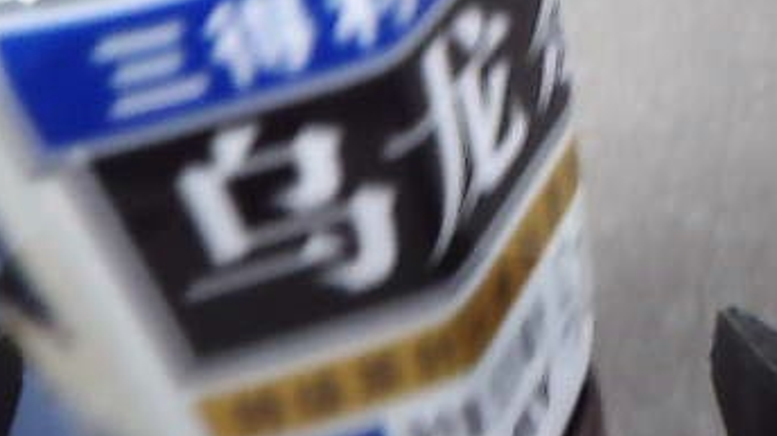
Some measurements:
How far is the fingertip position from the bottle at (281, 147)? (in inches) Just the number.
2.3
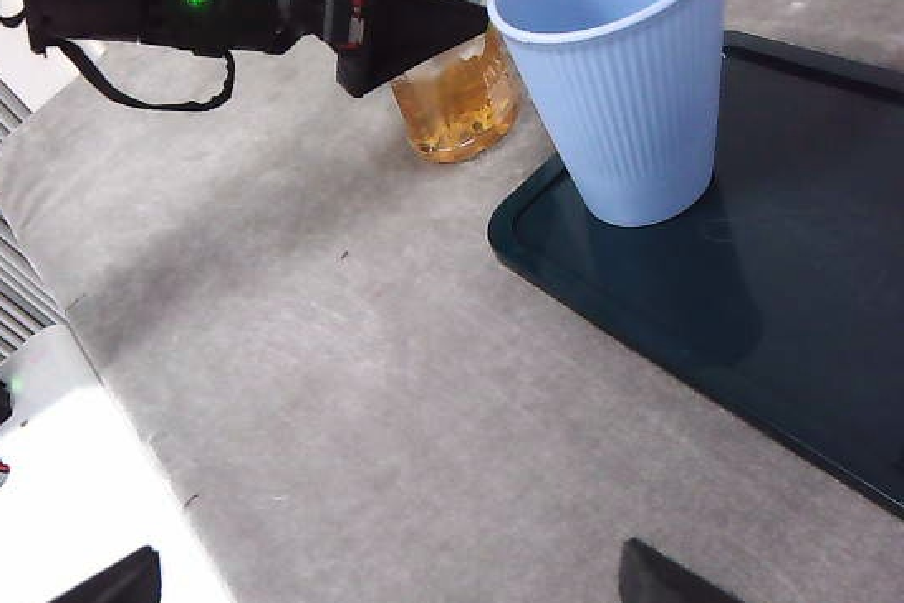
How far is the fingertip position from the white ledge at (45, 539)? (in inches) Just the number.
13.0
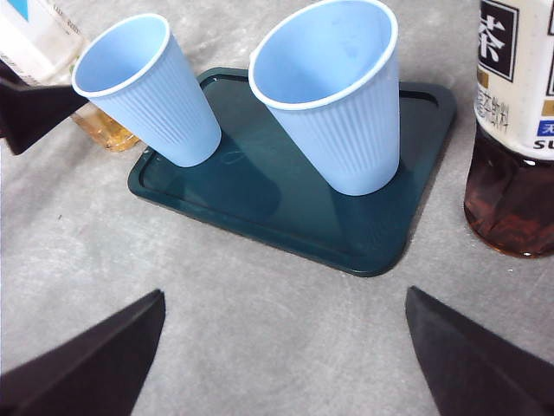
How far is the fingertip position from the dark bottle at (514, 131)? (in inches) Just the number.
4.1
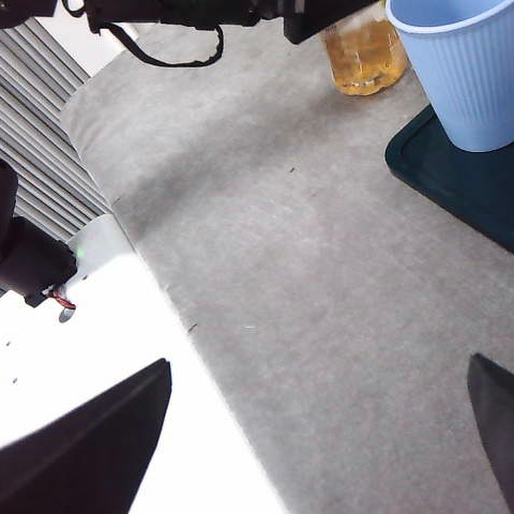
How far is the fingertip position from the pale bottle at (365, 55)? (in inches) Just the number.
12.4
